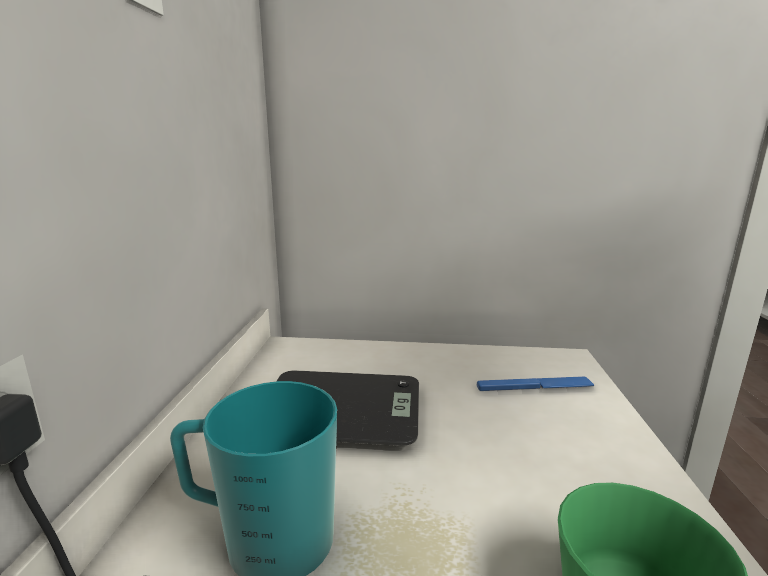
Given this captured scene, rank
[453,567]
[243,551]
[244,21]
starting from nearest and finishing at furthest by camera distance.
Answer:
1. [243,551]
2. [453,567]
3. [244,21]

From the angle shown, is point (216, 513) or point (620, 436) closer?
point (216, 513)

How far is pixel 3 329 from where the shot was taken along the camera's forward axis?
0.333 m

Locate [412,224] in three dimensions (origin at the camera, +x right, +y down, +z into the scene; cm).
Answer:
(5.8, -12.9, 91.7)

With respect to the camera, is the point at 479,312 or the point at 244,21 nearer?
the point at 244,21

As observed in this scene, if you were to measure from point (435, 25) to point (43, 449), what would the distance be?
2.726 feet

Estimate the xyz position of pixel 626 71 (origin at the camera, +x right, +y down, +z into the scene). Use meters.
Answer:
(0.432, -0.385, 0.803)

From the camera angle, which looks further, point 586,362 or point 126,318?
point 586,362

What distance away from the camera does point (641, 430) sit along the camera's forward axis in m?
0.609

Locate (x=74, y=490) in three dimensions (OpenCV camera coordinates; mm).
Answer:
(-280, 183, 408)

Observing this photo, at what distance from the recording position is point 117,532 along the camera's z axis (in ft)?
1.458

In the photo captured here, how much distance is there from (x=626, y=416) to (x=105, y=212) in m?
0.696

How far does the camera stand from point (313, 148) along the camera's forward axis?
34.96 inches

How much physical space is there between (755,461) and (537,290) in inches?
69.62

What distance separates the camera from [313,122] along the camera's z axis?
2.865ft

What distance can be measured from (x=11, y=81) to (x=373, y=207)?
63.3cm

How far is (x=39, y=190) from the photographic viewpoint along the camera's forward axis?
0.361m

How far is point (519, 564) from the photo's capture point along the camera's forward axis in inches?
16.27

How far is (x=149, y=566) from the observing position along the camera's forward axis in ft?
1.342

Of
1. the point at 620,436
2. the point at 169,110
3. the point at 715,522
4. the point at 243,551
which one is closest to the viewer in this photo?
the point at 243,551

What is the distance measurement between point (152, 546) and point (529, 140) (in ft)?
2.740

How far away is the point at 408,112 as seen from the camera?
85.3cm

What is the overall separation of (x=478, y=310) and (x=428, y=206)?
0.246 metres
